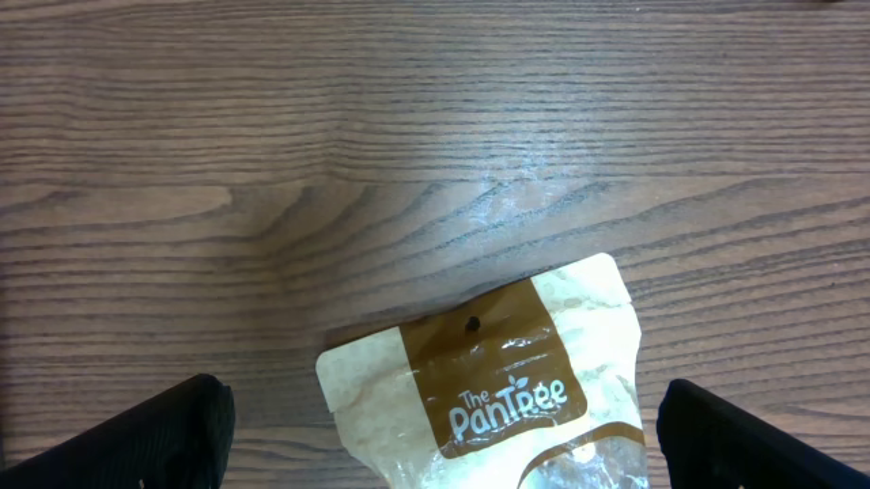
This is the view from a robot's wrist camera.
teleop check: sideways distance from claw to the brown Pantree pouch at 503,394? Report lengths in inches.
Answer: Around 1.2 inches to the right.
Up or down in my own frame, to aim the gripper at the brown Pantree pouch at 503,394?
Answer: Move down.
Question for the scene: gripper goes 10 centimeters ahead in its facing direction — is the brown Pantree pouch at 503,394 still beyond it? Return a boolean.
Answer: false
